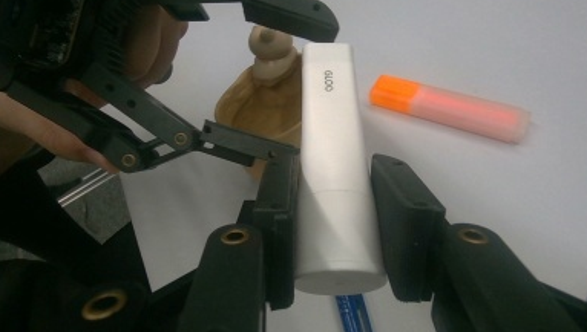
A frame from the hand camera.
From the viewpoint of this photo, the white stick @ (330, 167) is 82 mm away.
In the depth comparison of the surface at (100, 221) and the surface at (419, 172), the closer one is the surface at (419, 172).
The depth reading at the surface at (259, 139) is 139 mm.
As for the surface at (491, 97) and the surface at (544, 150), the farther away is the surface at (491, 97).
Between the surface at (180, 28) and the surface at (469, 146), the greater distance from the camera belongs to the surface at (469, 146).
